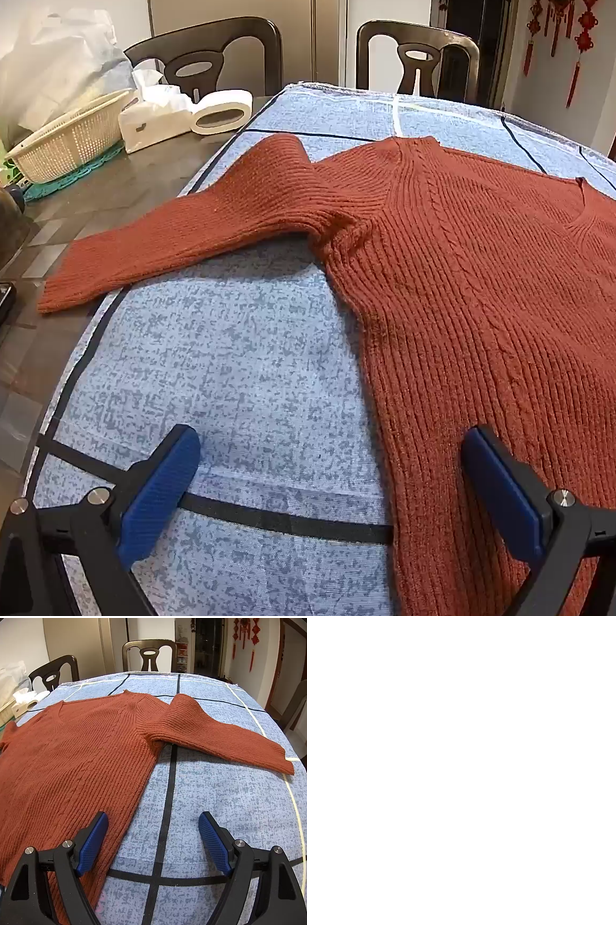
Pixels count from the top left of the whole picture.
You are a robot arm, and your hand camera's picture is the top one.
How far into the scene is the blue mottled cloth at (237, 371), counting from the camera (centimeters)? 12.8 centimeters.
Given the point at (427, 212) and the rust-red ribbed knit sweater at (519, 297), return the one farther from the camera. The point at (427, 212).
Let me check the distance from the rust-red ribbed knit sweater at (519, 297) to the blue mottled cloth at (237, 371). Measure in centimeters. 14.1 centimeters.
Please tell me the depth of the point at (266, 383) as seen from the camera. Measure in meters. 0.124 meters.
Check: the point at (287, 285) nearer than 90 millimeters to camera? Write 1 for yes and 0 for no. 0
